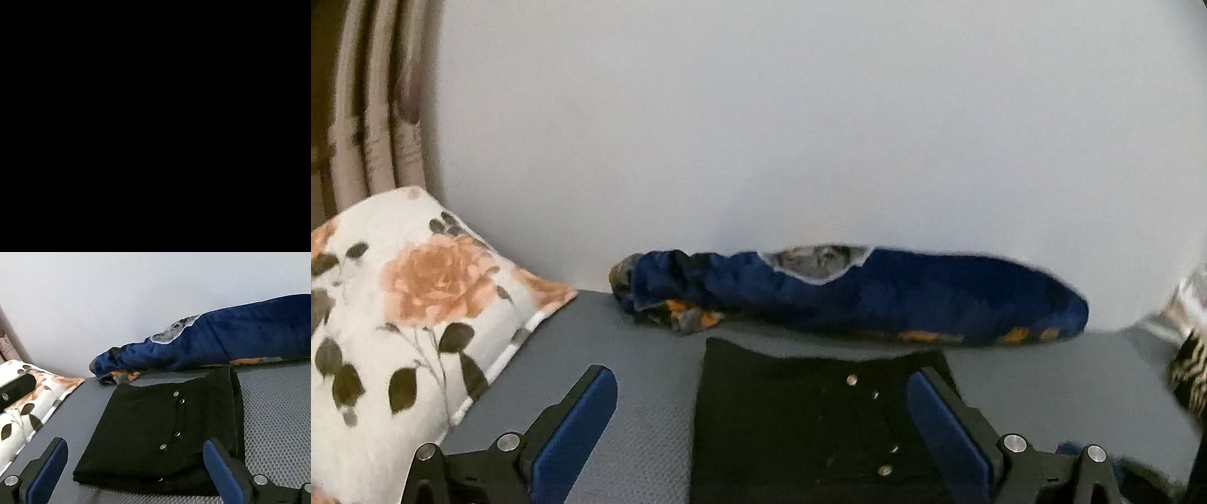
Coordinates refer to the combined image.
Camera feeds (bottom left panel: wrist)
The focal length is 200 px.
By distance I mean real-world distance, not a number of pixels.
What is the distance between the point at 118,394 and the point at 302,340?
0.400 meters

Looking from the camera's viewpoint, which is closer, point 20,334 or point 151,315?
point 151,315

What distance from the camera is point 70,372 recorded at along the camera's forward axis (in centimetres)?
79.5

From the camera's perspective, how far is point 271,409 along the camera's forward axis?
287 millimetres

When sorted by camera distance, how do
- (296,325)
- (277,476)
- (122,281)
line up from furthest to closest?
(122,281), (296,325), (277,476)

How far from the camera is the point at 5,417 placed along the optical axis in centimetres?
46.1

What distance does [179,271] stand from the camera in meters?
0.427

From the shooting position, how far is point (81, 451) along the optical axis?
0.374m

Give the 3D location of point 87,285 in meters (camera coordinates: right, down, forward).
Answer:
(-0.200, -0.283, 0.525)

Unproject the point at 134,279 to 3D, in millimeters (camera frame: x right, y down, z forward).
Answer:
(-52, -262, 476)

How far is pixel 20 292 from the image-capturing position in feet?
2.013

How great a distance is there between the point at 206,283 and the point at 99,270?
298mm

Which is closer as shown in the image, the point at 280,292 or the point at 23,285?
the point at 280,292

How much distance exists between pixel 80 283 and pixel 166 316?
0.287 meters

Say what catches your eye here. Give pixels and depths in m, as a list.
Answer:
- blue blanket (264, 338): 0.346 m

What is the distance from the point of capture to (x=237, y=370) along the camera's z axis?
0.405m

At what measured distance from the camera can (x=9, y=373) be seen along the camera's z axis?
0.608 metres

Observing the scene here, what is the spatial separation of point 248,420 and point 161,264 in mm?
397
